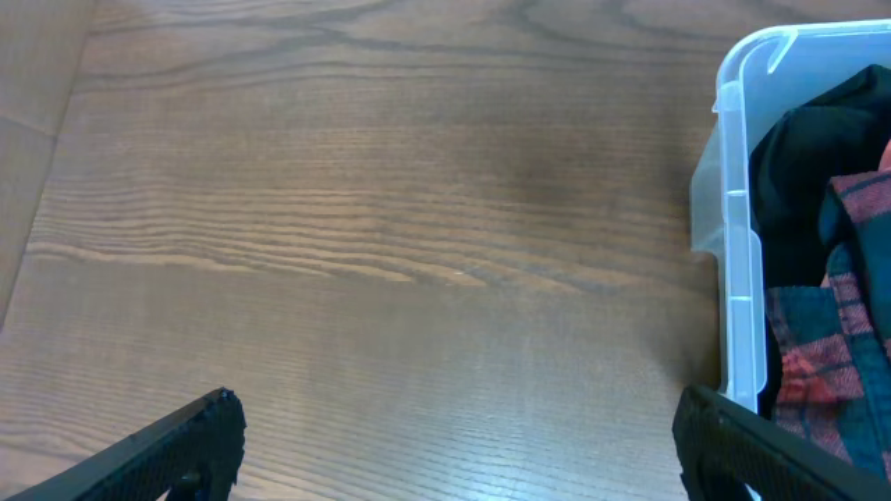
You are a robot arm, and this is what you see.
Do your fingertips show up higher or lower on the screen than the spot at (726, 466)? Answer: higher
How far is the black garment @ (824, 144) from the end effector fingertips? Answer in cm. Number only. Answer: 27.1
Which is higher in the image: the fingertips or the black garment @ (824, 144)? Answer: the black garment @ (824, 144)
